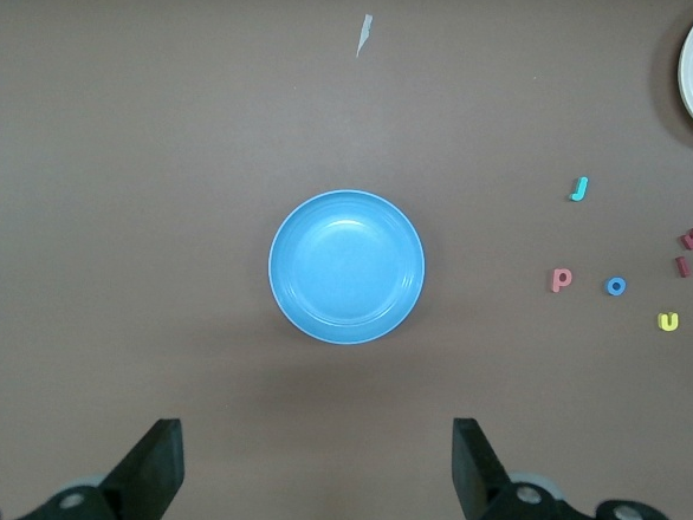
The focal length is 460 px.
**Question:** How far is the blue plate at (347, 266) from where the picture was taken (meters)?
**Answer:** Around 0.60 m.

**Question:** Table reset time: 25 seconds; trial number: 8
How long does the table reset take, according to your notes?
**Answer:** 25 seconds

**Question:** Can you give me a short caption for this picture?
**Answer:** A blue plate sits on a plain brownish-grey surface with small colorful letters scattered to its right.

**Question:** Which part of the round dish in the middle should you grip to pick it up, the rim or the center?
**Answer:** Rim

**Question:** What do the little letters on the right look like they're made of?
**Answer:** Probably plastic or foam

